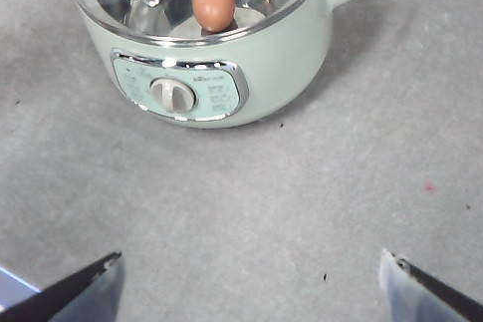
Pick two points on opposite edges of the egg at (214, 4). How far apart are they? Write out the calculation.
Actual span ≈ 4.0 cm
Edge pixels: (193, 8), (234, 2)
Apparent span = √((234 − 193)² + (8 − 2)²) = 41 px
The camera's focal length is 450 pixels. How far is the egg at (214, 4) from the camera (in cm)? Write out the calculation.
Distance = focal length × actual span ÷ apparent span = 450 × 4.0 ÷ 41 = 43.9 cm
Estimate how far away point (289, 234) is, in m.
0.415
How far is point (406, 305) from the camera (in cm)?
11.6
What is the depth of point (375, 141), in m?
0.454
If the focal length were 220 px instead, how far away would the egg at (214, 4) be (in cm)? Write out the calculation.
Distance = focal length × actual span ÷ apparent span = 220 × 4.0 ÷ 41 = 21.5 cm
